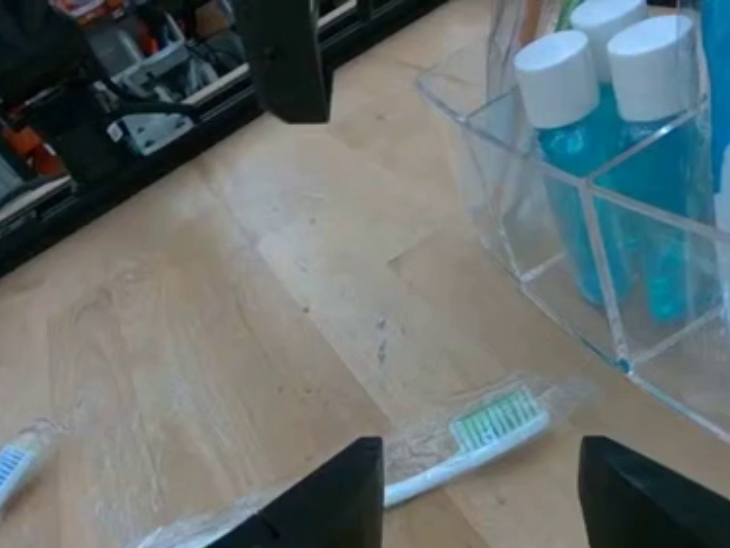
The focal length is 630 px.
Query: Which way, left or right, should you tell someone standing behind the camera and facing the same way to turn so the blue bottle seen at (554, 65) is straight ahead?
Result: right
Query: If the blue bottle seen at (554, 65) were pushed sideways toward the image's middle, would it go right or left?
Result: left
